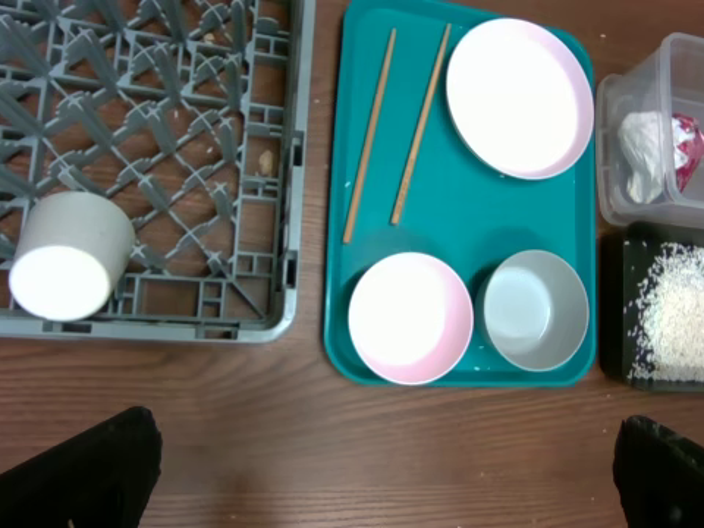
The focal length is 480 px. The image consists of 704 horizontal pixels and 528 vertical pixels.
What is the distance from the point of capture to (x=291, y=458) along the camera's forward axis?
0.45m

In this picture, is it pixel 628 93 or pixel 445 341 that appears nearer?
pixel 445 341

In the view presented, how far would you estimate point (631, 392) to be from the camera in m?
0.53

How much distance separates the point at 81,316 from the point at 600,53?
0.63 meters

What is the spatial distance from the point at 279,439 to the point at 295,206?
0.22 metres

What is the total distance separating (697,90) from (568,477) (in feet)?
1.65

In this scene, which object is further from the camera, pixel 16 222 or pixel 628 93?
pixel 628 93

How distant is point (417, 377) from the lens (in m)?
0.43

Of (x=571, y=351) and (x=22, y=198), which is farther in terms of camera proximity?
(x=571, y=351)

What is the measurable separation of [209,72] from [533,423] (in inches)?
18.97

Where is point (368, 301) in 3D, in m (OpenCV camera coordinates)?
(0.017, 0.035, 0.440)

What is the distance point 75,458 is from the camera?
0.07m

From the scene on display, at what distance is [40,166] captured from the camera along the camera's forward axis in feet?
1.38

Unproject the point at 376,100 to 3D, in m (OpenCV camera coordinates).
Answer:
(0.026, -0.170, 0.496)

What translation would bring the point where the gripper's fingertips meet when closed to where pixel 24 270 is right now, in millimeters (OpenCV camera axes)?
(-216, -30, 226)

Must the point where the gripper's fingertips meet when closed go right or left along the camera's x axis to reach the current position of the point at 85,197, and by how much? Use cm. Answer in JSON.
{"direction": "left", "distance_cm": 20.5}

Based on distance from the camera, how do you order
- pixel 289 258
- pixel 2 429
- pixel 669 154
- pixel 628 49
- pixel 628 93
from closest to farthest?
pixel 289 258 < pixel 2 429 < pixel 669 154 < pixel 628 93 < pixel 628 49

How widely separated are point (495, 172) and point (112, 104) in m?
0.38

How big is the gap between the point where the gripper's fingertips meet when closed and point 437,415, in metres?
0.41

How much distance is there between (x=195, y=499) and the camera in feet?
1.40

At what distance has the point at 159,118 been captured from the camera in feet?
1.33

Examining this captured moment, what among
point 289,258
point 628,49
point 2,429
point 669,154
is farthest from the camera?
point 628,49

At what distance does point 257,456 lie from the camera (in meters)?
0.44

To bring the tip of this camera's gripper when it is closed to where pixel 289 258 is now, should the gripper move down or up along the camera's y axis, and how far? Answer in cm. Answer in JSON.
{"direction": "up", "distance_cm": 3.8}

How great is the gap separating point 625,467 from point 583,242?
19.44 inches

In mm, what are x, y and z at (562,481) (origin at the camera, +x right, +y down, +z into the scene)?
(229, 237, 498)

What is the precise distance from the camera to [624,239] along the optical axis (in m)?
0.51
